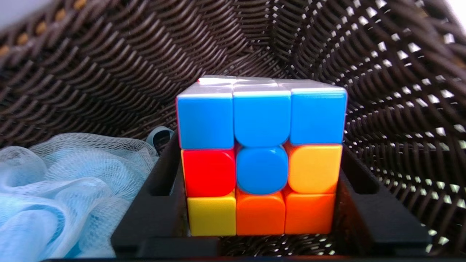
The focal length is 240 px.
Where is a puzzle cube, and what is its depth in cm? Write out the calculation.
Location: (260, 156)
Endpoints: (236, 170), (287, 170)
Span in pixels = 287 - 236 = 51 px
Actual span: about 1.9 cm
Depth = focal length * actual span / span in pixels = 240 * 1.9 / 51 = 8.9 cm
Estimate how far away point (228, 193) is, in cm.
9.2
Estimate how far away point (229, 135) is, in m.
0.084
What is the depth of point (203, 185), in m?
0.091
